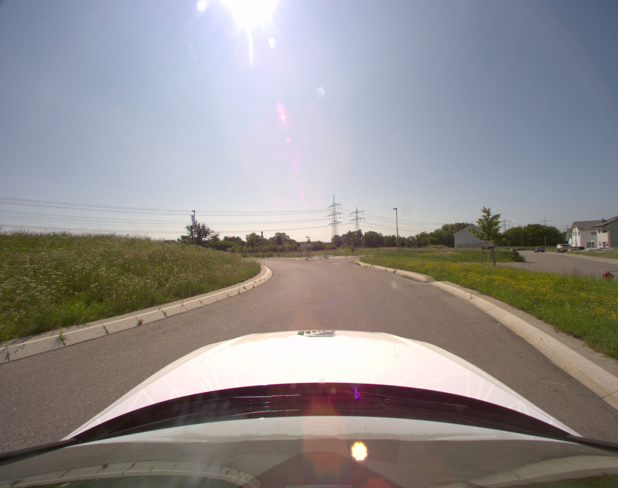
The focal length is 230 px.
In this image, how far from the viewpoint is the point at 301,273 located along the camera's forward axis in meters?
12.2

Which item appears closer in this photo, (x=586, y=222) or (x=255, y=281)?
(x=255, y=281)

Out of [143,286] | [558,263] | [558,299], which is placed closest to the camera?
[558,299]

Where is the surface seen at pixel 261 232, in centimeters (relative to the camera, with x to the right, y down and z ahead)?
(-716, -137, 3208)

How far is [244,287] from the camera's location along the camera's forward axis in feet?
25.8

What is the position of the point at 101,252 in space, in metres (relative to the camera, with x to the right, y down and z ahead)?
(-7.86, 0.35, 8.58)

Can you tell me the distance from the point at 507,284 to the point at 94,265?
1131 cm

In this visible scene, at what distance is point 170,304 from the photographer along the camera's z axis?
18.1 feet

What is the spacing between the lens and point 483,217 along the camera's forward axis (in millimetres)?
15605

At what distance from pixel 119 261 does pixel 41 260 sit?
192cm

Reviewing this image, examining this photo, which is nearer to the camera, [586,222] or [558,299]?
[558,299]

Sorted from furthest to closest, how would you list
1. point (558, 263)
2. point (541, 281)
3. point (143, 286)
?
point (558, 263) > point (541, 281) > point (143, 286)

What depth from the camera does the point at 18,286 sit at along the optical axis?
4764 millimetres

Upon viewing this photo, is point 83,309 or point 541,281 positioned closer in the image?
point 83,309

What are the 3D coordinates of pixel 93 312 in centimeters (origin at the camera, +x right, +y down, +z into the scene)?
(-414, 131, 436)

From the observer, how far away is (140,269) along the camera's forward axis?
283 inches

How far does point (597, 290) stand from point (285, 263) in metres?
17.3

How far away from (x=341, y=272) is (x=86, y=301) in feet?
32.6

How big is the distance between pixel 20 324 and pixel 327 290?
654 centimetres

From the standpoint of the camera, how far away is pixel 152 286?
20.2 feet

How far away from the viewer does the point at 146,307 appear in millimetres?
5269

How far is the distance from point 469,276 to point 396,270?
4741 mm

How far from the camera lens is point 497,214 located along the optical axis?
14.9 m
